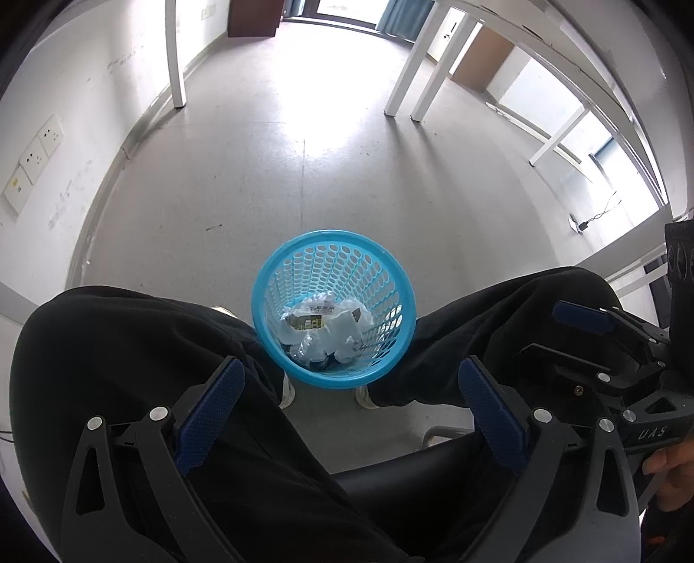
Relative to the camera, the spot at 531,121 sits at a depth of 1.807 meters.
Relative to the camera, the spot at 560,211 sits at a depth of 1.353 meters.
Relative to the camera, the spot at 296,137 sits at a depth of 0.905 meters.
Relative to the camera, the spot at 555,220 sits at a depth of 1.268 meters.
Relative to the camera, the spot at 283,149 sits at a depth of 0.863 meters.
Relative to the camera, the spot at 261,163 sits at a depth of 0.814 meters.
